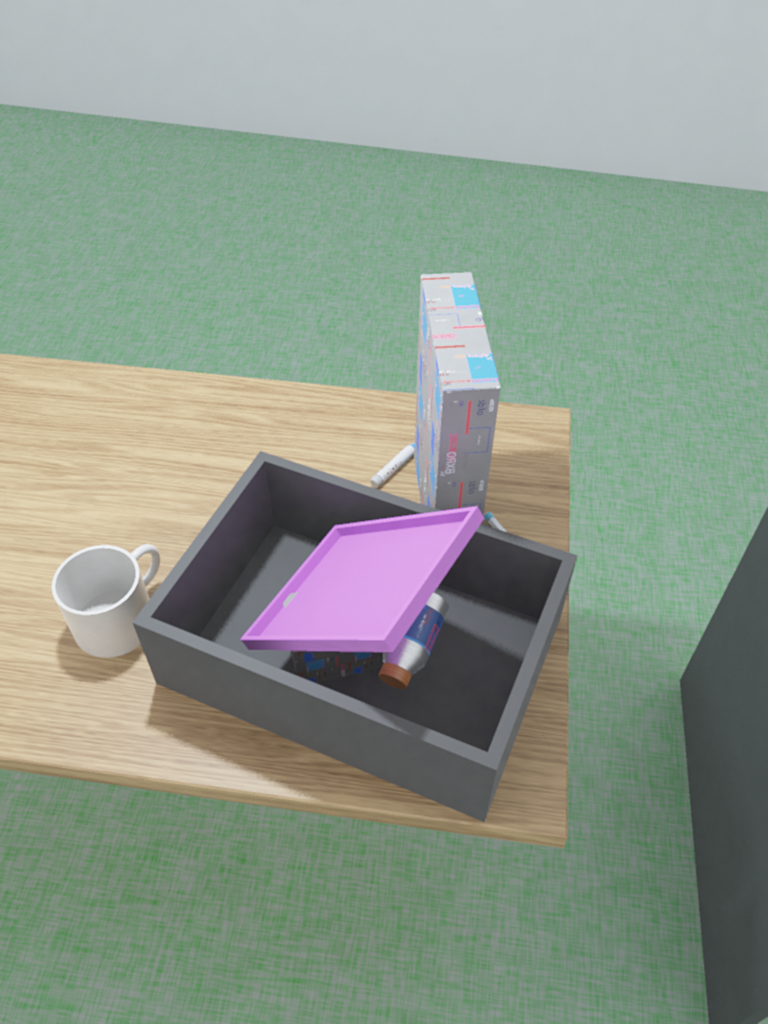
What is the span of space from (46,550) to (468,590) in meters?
0.517

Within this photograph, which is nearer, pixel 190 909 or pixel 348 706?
pixel 348 706

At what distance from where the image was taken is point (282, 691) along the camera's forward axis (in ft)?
2.766

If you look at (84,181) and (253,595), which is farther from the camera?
(84,181)

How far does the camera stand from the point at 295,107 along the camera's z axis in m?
3.119

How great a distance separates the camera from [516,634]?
39.51 inches

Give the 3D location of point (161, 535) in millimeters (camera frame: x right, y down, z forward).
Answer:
(-277, 29, 1100)

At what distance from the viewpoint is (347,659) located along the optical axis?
37.10 inches

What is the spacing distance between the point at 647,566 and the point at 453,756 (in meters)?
1.269

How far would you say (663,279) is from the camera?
264.1 centimetres

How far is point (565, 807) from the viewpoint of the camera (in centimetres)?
87.6

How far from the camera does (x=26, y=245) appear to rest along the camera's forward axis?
2.753 meters

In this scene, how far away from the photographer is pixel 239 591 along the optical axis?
3.417 ft

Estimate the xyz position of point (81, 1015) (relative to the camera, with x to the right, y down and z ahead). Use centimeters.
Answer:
(-47.1, 78.4, 137.6)

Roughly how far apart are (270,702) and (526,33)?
102.26 inches

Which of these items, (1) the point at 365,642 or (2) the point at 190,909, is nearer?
(1) the point at 365,642

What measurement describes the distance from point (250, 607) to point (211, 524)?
4.90 inches
